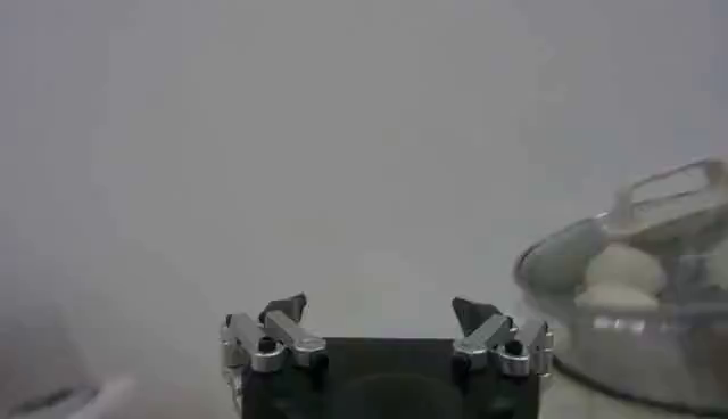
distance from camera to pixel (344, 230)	498 mm
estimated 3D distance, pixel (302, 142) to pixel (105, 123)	256 mm
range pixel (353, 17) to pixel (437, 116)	167 mm
